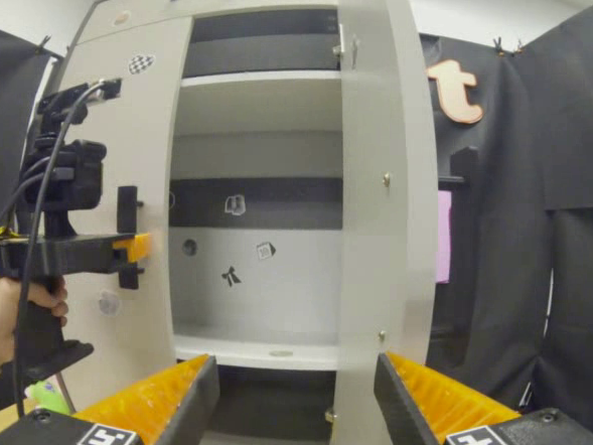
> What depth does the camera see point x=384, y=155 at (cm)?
18.0 centimeters
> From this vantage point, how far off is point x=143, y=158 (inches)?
15.9 inches
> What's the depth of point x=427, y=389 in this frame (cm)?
10.3 centimeters
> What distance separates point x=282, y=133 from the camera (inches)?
28.3 inches
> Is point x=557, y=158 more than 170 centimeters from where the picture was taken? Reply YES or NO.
NO
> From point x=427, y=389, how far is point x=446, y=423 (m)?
0.025 meters
